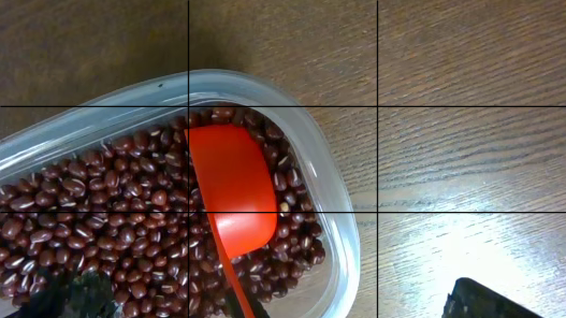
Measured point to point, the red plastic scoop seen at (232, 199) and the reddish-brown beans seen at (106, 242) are 6 cm apart.
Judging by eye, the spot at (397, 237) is 21 cm from the camera.
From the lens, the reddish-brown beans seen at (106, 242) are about 15 cm away.
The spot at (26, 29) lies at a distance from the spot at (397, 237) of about 23 cm.
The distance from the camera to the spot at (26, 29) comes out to 18 cm.
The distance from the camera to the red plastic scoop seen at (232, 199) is 14 cm.
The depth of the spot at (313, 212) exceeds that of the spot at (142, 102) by 4 cm.
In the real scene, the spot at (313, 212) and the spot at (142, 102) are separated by 8 cm, point to point.
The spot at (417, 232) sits 21 cm from the camera.
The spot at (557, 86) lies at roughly 19 cm from the camera.
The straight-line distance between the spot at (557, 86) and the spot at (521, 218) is 8 cm.
